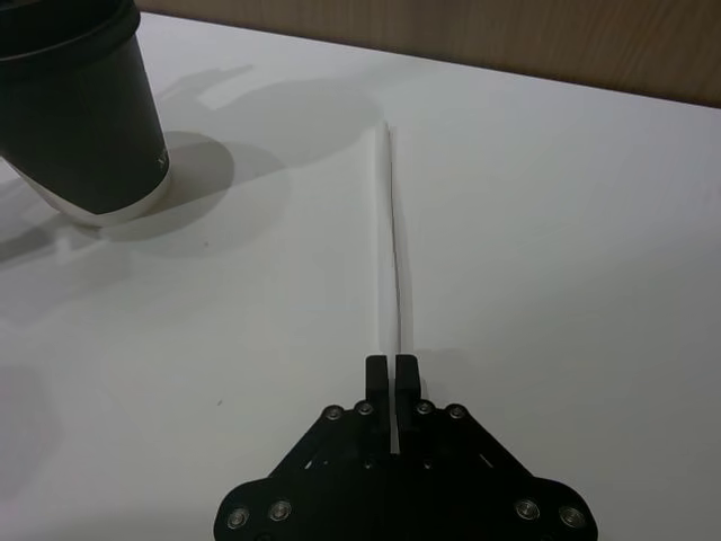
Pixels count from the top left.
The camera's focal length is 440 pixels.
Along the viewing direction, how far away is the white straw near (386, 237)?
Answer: 9.0 inches
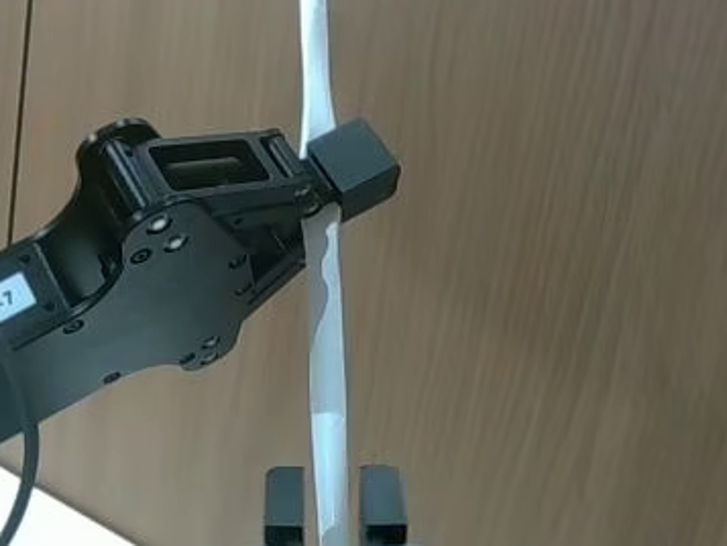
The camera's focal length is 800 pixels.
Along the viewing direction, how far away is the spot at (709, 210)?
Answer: 13.8 inches
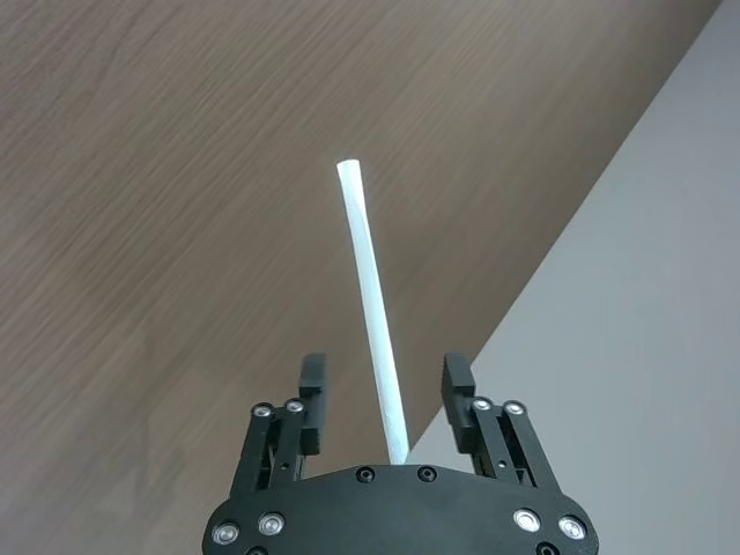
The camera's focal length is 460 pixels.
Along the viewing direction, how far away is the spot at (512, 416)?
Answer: 6.1 inches
